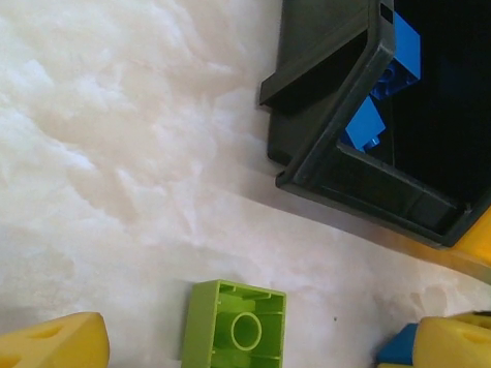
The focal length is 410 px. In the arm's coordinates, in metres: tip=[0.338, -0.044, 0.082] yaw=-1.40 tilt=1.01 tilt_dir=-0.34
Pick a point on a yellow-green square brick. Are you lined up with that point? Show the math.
Yellow-green square brick: pixel (236, 320)
Where the gripper would land if it went straight down: (141, 339)
Error right in the picture ≈ 0.026 m
Error up in the picture ≈ 0.007 m
Picture right, in the arm's axes = (cos(yaw), sin(yaw)) = (cos(-1.40), sin(-1.40)) = (0.170, -0.985)
Picture up, in the arm's axes = (-sin(yaw), cos(yaw)) = (0.985, 0.170)
Move = error right * picture right + error up * picture up = 0.026 * (0.170, -0.985) + 0.007 * (0.985, 0.170) = (0.011, -0.024) m
Goal = tip + move = (0.338, -0.044) + (0.011, -0.024) = (0.349, -0.068) m
Length of the move = sqrt(0.011^2 + (-0.024)^2) = 0.026 m
Lined up (within 0.02 m)? 0.026 >= 0.02, so no
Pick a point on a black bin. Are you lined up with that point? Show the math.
Black bin: pixel (456, 142)
Where the gripper would land if it went straight down: (141, 339)
Error right in the picture ≈ 0.158 m
Error up in the picture ≈ 0.110 m
Picture right, in the arm's axes = (cos(yaw), sin(yaw)) = (cos(-1.40), sin(-1.40)) = (0.170, -0.985)
Picture up, in the arm's axes = (-sin(yaw), cos(yaw)) = (0.985, 0.170)
Move = error right * picture right + error up * picture up = 0.158 * (0.170, -0.985) + 0.110 * (0.985, 0.170) = (0.135, -0.137) m
Goal = tip + move = (0.338, -0.044) + (0.135, -0.137) = (0.473, -0.181) m
Length of the move = sqrt(0.135^2 + (-0.137)^2) = 0.192 m
Lined up (within 0.02 m)? 0.192 >= 0.02, so no
